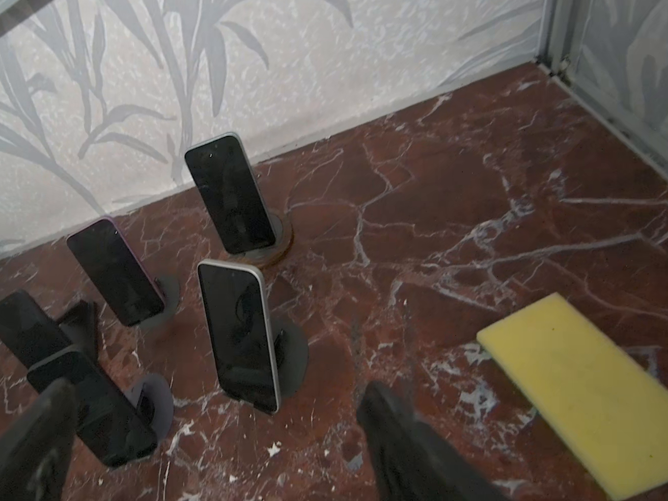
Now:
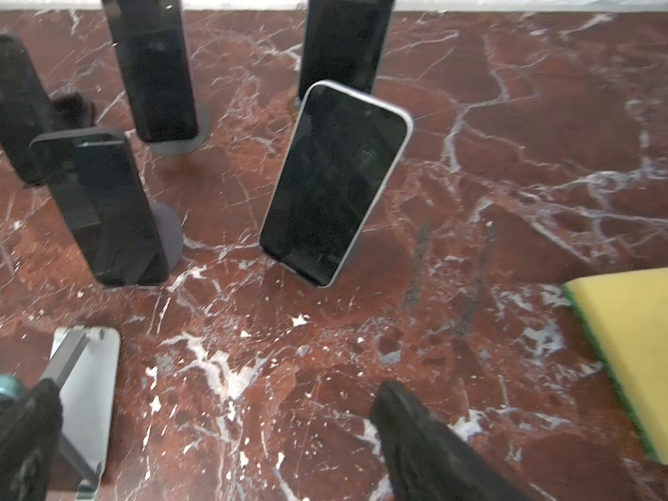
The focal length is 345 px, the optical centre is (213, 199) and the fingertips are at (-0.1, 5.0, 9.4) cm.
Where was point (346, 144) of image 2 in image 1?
[227, 302]
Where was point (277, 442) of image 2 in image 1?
out of view
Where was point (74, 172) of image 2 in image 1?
[61, 384]
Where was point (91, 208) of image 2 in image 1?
[81, 406]
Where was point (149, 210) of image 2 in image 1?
[121, 392]
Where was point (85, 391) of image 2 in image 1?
out of view
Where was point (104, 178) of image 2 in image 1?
[82, 381]
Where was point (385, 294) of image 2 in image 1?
[337, 398]
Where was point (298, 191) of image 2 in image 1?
[224, 339]
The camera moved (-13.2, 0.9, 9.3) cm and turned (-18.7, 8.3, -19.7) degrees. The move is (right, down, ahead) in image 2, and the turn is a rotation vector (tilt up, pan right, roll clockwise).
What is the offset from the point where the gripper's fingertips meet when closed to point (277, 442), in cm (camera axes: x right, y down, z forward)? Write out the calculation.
Match in image 1: out of view, so can't triangulate
Depth by eye ≈ 27.0 cm
Right of the camera ≈ 5.0 cm
Down from the camera ≈ 17.8 cm
From the fingertips = (right, down, depth) - fingertips = (5.0, 17.8, 27.0) - (-0.1, 5.0, 9.4) = (5.1, 12.8, 17.6) cm
Between the fingers? no
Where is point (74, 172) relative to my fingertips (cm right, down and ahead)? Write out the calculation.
Match in image 1: (61, 384)
Lens distortion: small
With the camera's turn undone = (61, 384) rotated by (18.7, -8.3, 19.7) degrees = (-21, 201)
Disparity in x = -21 - 74 = -95 px
Pixels from centre = -21 - 213 = -234 px
Depth = (focal length · move right - pixels from centre · move ahead) / disparity = (345 · (-13.2) - (-234) · 9.3) / (-95) = (-4554 - (-2176.2)) / (-95) = -2377.8 / (-95) = 25.0 cm
Right of the camera ≈ -10.0 cm
Down from the camera ≈ -1.8 cm
From the fingertips = (right, down, depth) - fingertips = (-10.0, -1.8, 25.0) - (-0.1, 5.0, 9.4) = (-9.9, -6.8, 15.6) cm
Between the fingers? no
